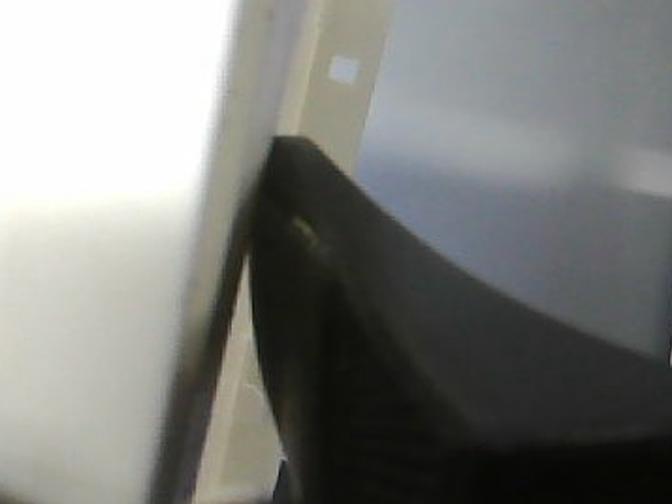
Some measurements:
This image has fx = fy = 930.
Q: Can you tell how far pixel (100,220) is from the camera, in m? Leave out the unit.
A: 0.090
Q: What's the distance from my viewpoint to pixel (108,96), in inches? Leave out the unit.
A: 3.4
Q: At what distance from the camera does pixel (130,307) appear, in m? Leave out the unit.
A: 0.091
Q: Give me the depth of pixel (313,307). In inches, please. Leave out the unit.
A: 3.7
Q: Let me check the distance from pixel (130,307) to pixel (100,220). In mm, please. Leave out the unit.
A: 9
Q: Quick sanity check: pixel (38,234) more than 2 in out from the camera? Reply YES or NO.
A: YES
